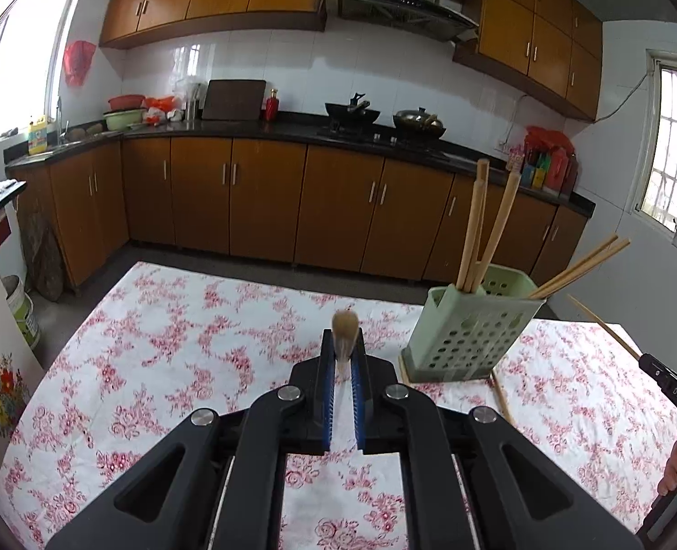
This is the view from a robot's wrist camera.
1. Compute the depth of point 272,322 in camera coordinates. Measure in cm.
Depth: 36.3 centimetres.
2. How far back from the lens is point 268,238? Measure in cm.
It's 150.0 centimetres away.
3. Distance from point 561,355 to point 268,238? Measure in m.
1.414 metres
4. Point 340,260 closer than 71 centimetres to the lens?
No.
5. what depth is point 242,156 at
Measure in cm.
Approximately 124.5 centimetres.
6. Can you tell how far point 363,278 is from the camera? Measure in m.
Estimated at 1.675 metres.
